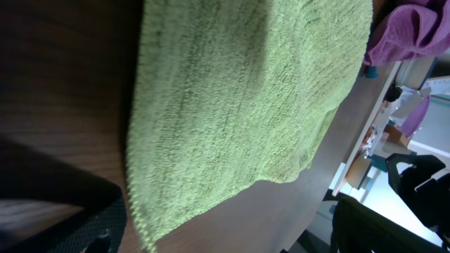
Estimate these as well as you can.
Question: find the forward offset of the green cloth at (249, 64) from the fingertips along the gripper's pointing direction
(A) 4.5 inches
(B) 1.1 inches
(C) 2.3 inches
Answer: (C)

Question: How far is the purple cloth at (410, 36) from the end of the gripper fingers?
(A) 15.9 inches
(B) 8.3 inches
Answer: (A)

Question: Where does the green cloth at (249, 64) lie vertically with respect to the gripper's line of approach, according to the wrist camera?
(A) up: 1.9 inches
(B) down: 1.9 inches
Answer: (A)

